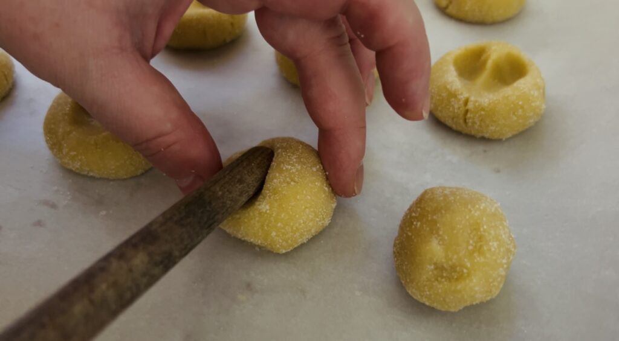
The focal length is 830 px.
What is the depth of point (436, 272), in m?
0.261
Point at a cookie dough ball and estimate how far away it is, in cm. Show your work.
Position in the image: (454, 247)
Edges: (442, 309), (463, 188)
Size in the image = sqrt((463 - 442)^2 + (309 - 188)^2) = 123 px
Actual size ≈ 3.9 cm
Depth = focal length * actual size / size in the image = 830 * 3.9 / 123 = 26.3 cm
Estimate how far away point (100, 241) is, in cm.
28.6
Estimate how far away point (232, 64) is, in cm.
35.0
